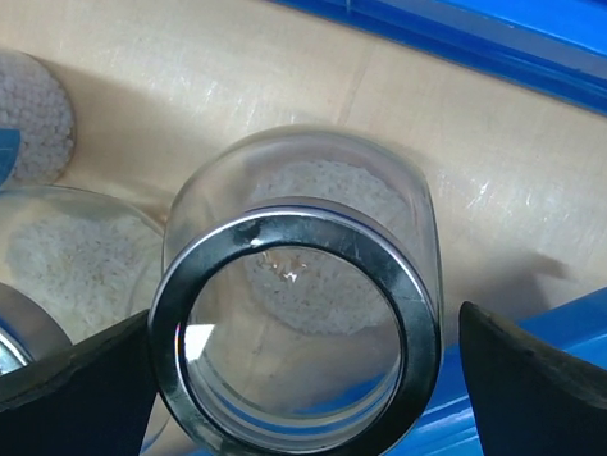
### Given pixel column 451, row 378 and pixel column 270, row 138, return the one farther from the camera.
pixel column 270, row 138

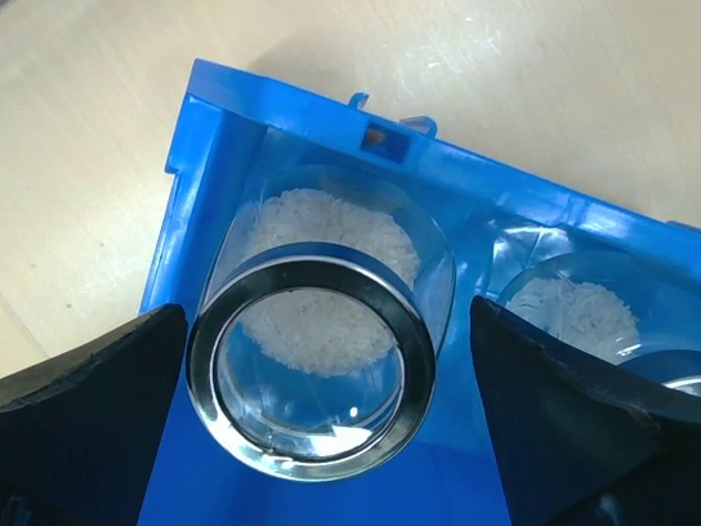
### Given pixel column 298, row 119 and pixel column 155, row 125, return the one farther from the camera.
pixel column 155, row 125

